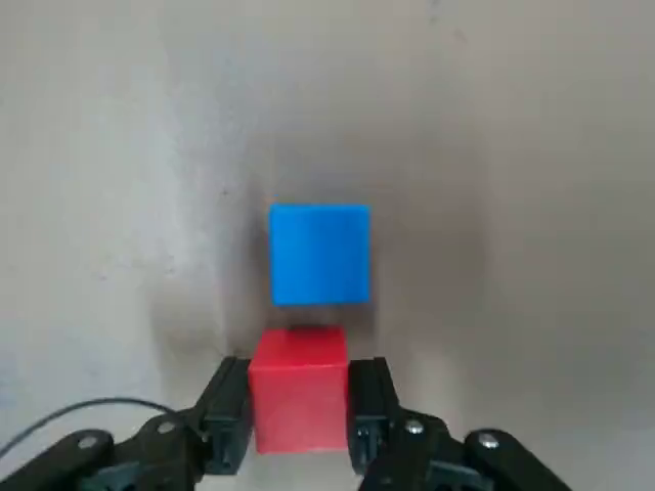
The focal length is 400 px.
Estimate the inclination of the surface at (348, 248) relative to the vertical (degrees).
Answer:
89
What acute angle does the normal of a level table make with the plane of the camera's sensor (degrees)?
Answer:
81
